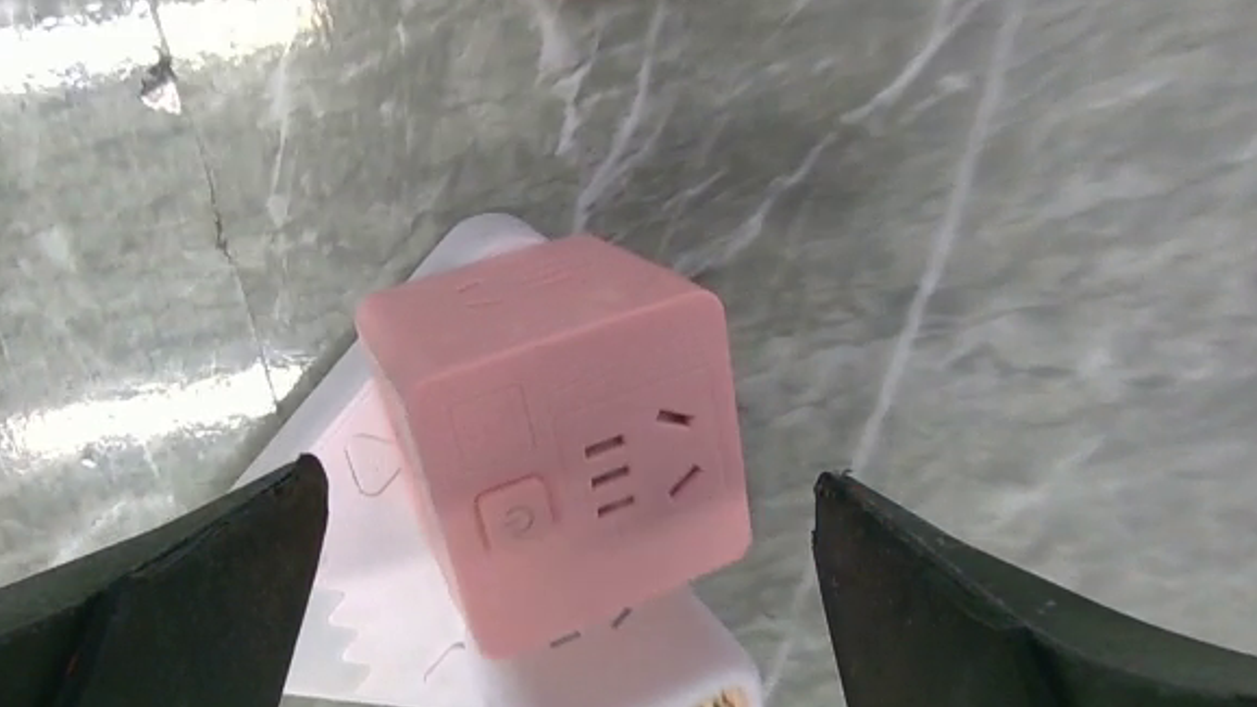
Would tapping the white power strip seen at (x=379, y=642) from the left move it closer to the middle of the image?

yes

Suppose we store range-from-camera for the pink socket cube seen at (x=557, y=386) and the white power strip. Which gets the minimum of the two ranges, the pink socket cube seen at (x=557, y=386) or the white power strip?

the pink socket cube

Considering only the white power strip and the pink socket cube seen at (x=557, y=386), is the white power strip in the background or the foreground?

the background

